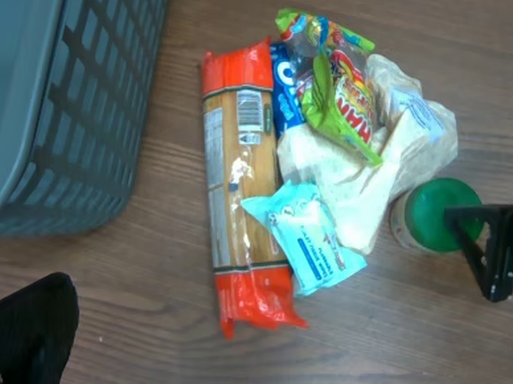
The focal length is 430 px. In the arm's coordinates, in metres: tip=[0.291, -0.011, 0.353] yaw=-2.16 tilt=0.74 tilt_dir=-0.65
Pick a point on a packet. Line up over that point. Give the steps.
Packet: pixel (291, 213)
Spot straight below the gripper: (276, 277)
Gap right in the picture ≈ 0.011 m
Gap up in the picture ≈ 0.057 m
Picture right, in the arm's axes = (cos(yaw), sin(yaw)) = (cos(-2.16), sin(-2.16)) = (-0.556, -0.831)
Picture up, in the arm's axes = (-sin(yaw), cos(yaw)) = (0.831, -0.556)
Move = gap right × picture right + gap up × picture up = 0.011 × (-0.556, -0.831) + 0.057 × (0.831, -0.556) = (0.041, -0.041) m
Goal = tip + move = (0.291, -0.011) + (0.041, -0.041) = (0.332, -0.052) m
Distance to move = √(0.041² + (-0.041)²) = 0.058 m
Lined up to begin with (within 0.02 m)? 0.058 ≥ 0.02, so no
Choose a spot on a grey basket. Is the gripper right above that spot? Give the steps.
Grey basket: pixel (19, 89)
Spot straight below the gripper: (276, 277)
Gap right in the picture ≈ -0.126 m
Gap up in the picture ≈ 0.086 m
Picture right, in the arm's axes = (cos(yaw), sin(yaw)) = (cos(-2.16), sin(-2.16)) = (-0.556, -0.831)
Picture up, in the arm's axes = (-sin(yaw), cos(yaw)) = (0.831, -0.556)
Move = gap right × picture right + gap up × picture up = -0.126 × (-0.556, -0.831) + 0.086 × (0.831, -0.556) = (0.142, 0.057) m
Goal = tip + move = (0.291, -0.011) + (0.142, 0.057) = (0.433, 0.046) m
Distance to move = √(0.142² + 0.057²) = 0.153 m
Lined up (within 0.02 m)? 0.153 ≥ 0.02, so no
